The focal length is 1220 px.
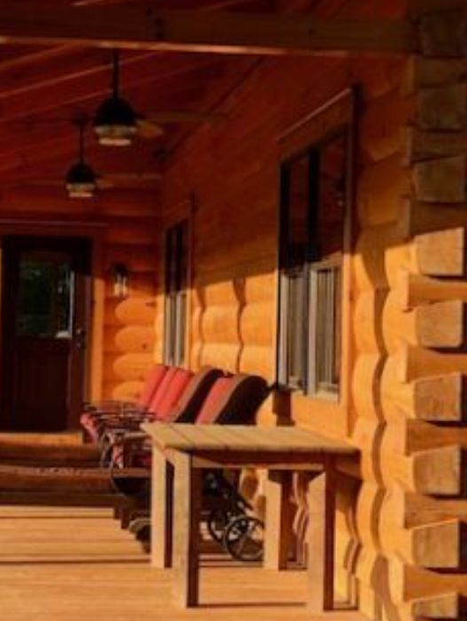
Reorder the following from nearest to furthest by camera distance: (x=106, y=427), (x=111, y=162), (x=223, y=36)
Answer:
(x=223, y=36) < (x=106, y=427) < (x=111, y=162)

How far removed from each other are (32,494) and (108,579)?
73 centimetres

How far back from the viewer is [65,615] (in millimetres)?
4949

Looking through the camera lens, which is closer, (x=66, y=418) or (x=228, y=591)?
(x=228, y=591)

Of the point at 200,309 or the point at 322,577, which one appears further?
the point at 200,309

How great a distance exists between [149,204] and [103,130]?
18.3 feet

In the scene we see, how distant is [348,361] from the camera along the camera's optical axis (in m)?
5.66

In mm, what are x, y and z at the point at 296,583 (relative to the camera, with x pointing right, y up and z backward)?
(300, -1314, -5936)

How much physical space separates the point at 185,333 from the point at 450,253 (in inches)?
238

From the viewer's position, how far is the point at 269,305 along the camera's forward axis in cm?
742

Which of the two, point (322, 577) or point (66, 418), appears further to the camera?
point (66, 418)

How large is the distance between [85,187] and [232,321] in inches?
79.9

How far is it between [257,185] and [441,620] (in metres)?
3.76

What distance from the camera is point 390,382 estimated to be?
199 inches

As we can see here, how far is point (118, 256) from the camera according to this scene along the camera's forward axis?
12514 mm

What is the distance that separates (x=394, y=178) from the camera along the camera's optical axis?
16.8 feet

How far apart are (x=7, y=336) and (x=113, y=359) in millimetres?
1209

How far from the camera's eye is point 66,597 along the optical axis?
5.29 metres

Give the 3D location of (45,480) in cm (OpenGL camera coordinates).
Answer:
(-97, -88, -624)

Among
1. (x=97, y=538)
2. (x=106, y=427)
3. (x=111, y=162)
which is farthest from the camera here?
(x=111, y=162)

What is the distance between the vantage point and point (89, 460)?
7.18 meters

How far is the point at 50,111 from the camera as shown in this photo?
32.3 ft

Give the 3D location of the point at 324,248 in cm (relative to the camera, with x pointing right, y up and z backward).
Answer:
(46, 32, -636)
